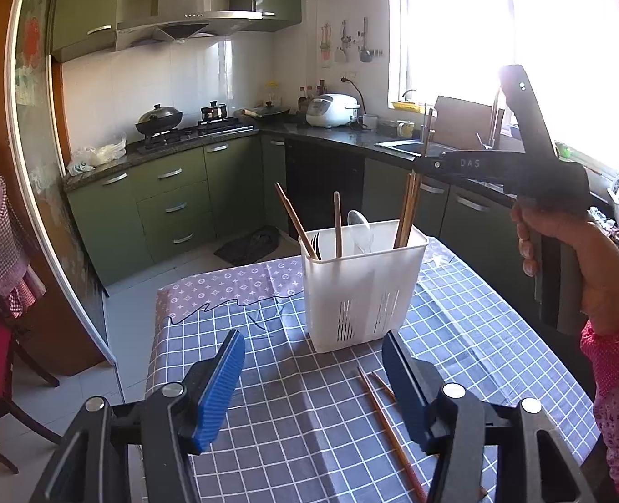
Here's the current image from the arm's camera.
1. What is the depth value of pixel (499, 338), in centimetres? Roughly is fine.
36 centimetres
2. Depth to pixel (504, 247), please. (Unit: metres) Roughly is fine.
0.76 metres
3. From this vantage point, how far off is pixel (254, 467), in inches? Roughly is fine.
9 inches
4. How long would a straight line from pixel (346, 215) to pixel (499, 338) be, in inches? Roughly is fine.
42 inches
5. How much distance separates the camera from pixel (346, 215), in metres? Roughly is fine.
1.38 metres
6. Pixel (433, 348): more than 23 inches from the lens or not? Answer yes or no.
No
